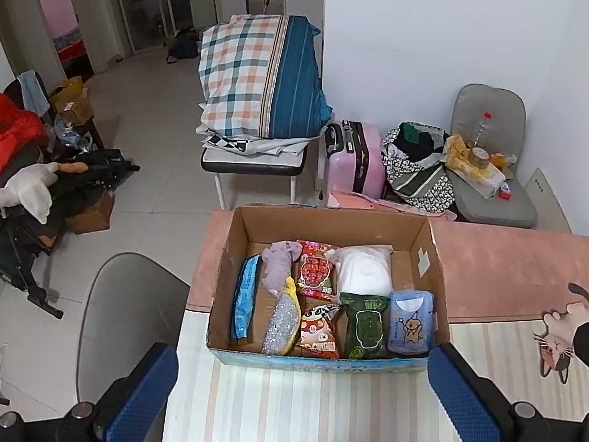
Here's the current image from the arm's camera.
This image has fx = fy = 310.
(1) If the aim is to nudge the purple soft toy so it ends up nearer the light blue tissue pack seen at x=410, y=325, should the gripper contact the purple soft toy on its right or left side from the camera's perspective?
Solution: left
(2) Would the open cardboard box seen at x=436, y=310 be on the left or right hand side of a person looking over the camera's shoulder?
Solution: right
